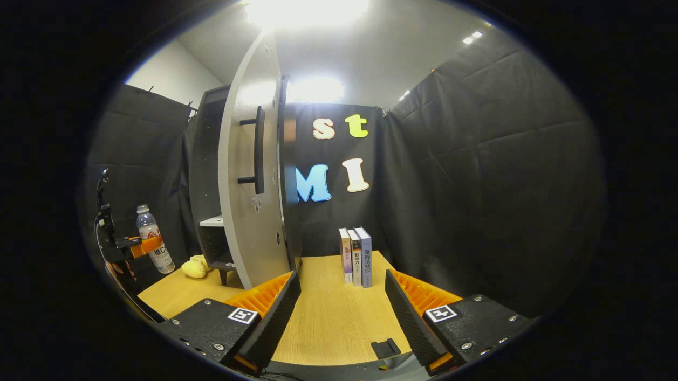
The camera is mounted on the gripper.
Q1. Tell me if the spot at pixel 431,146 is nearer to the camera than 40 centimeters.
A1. yes

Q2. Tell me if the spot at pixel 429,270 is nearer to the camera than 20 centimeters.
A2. no

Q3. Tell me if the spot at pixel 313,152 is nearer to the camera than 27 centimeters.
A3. no

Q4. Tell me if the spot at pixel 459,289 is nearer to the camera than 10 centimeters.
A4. no

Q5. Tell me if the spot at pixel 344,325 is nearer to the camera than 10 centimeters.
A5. no

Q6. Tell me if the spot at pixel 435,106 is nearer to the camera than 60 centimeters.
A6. yes

